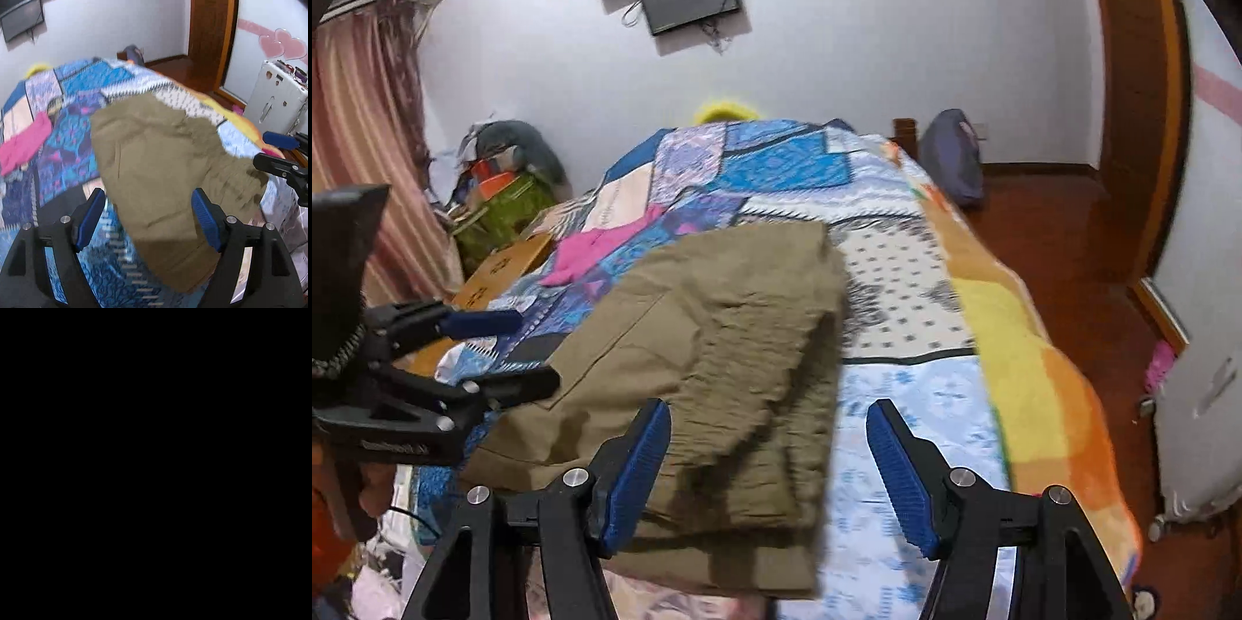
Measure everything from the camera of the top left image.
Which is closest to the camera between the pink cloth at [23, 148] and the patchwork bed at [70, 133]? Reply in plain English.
When the pink cloth at [23, 148] and the patchwork bed at [70, 133] are compared by distance to the camera, the closer is the patchwork bed.

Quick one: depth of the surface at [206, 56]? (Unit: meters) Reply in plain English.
The distance from the camera to the surface at [206, 56] is 1.717 m.

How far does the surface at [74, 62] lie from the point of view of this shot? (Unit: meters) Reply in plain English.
The depth of the surface at [74, 62] is 0.572 m.

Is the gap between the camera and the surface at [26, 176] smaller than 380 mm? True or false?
True.

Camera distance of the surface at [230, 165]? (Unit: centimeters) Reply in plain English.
The camera sees the surface at [230, 165] at a depth of 16.8 cm.

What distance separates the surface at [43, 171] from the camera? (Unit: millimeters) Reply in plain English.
Relative to the camera, the surface at [43, 171] sits at a depth of 211 mm.

